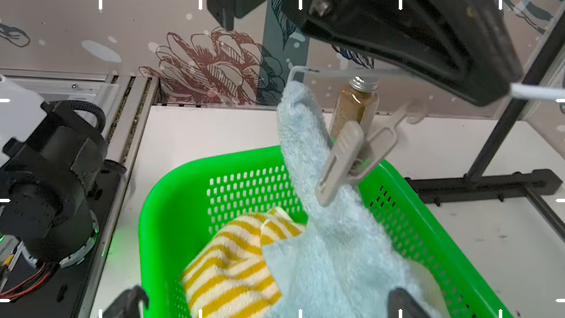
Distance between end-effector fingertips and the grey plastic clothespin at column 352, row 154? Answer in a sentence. From the fingertips, the distance to the grey plastic clothespin at column 352, row 154 comes to 0.107 m.
